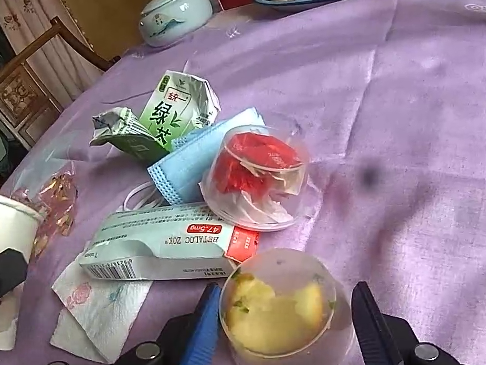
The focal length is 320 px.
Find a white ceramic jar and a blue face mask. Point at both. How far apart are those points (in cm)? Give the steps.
White ceramic jar: at (180, 10), depth ~ 45.2 cm
Blue face mask: at (177, 174), depth ~ 18.2 cm
Gap in the image plane ~ 33.7 cm
Depth gap = 45.2 - 18.2 = 27.0 cm
Straight-line distance = sqrt(gap in the image plane**2 + depth gap**2) = sqrt(33.7**2 + 27.0**2) = 43.2 cm
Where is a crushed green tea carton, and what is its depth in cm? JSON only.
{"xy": [183, 103], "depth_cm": 24.9}
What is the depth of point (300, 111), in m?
0.231
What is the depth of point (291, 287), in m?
0.121
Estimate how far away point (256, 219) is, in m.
0.151
